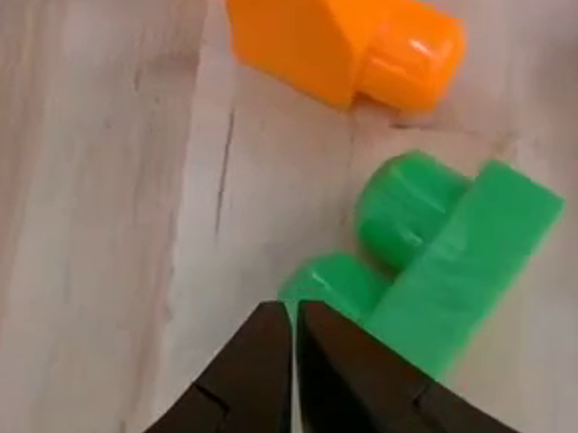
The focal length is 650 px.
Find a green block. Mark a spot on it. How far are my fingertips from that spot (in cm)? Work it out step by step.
Where the fingertips would meet: pixel (304, 336), depth ≈ 10.9 cm
Green block: pixel (450, 230), depth ≈ 13.8 cm
Ahead = object depth - fingertip depth = 13.8 - 10.9 = 2.9 cm
Right of the fingertips ≈ 3.4 cm
Down from the fingertips ≈ -1.8 cm
Straight-line distance = √(ahead² + right² + down²) = √(2.9² + 3.4² + (-1.8)²) = 4.8 cm
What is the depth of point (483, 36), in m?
0.185
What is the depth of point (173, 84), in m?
0.189
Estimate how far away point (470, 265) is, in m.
0.135
